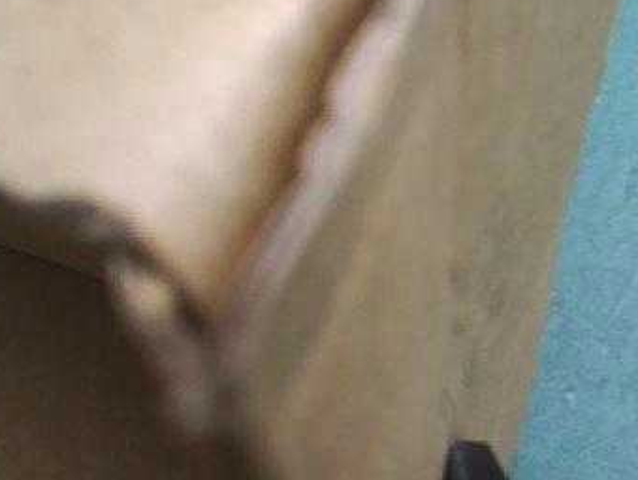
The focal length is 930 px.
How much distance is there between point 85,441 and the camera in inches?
9.41

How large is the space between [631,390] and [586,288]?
0.102ft

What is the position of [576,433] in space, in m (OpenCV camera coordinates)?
(0.065, 0.049, 0.229)

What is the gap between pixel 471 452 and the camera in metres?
0.111

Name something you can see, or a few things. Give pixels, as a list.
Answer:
- wall (362, 339)

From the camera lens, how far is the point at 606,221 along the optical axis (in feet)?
0.852

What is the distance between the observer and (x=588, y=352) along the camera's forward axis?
240 millimetres

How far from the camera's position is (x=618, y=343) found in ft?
0.788

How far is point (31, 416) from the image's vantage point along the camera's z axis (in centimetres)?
24.3

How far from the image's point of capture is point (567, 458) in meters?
0.226

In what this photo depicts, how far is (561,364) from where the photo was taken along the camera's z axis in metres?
0.239

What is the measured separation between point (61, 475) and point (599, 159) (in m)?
0.172

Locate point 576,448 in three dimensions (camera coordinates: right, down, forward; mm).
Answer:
(64, 52, 227)
